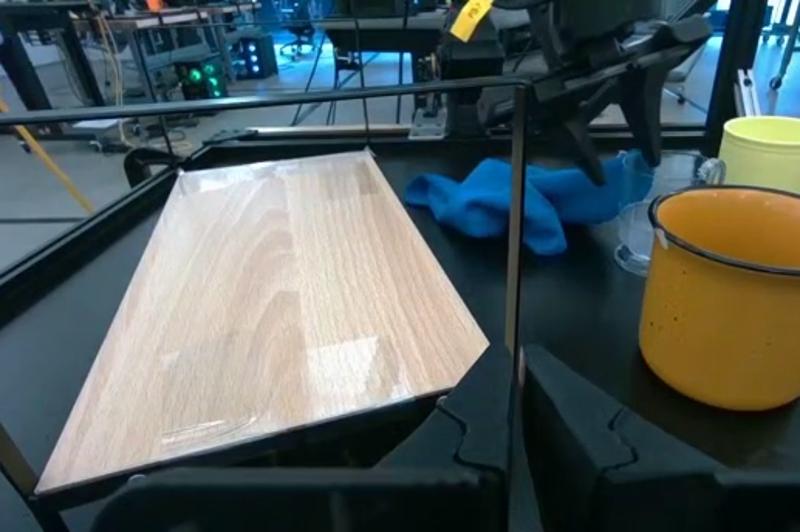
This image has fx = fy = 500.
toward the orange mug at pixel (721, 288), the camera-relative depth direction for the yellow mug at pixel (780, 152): closer
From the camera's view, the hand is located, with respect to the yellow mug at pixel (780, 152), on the left.
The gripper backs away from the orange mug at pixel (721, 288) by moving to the left.
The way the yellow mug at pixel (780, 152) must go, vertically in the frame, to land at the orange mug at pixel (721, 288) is down.
